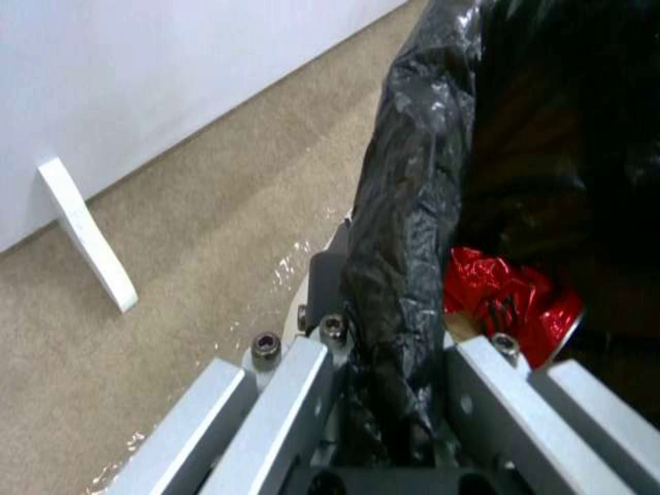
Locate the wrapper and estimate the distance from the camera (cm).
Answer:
(509, 303), 21.2 cm

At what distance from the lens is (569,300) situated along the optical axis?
20.9 cm

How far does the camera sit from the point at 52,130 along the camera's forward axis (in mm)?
382

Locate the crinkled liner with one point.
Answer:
(405, 241)

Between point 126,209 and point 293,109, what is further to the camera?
point 293,109

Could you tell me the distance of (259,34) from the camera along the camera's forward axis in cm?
58.2

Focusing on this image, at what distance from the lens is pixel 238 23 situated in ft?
1.716

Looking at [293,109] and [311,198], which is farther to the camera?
[293,109]

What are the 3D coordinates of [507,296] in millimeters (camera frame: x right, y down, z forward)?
(112, 24, 212)

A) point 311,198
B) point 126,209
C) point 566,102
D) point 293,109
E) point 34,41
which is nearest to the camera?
point 566,102

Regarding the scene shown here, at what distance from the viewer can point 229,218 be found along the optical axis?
1.892 ft

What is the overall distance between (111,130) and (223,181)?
0.617 ft

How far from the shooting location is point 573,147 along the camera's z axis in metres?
0.172

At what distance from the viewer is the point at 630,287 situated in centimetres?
19.1

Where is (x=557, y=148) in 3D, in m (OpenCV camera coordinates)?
(0.119, -0.038, 0.174)

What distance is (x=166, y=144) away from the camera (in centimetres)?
55.6

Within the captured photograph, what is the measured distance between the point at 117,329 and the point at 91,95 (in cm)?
22.6

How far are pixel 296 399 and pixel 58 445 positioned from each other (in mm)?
463

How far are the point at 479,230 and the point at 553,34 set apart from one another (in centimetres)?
9.8
